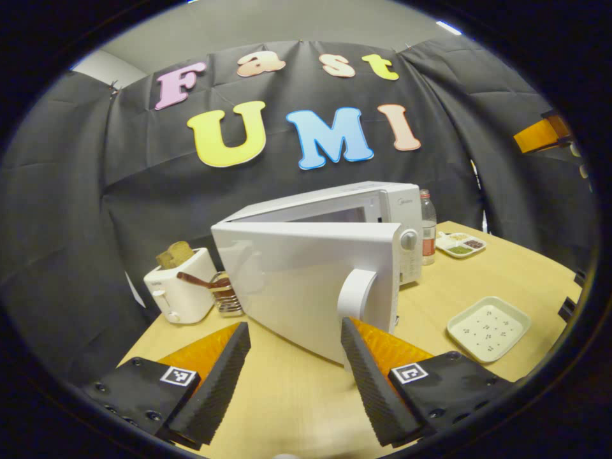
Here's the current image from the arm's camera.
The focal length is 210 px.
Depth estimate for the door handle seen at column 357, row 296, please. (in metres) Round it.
0.15 metres
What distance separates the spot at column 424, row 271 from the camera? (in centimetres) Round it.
49 centimetres
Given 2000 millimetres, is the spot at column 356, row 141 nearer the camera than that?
Yes
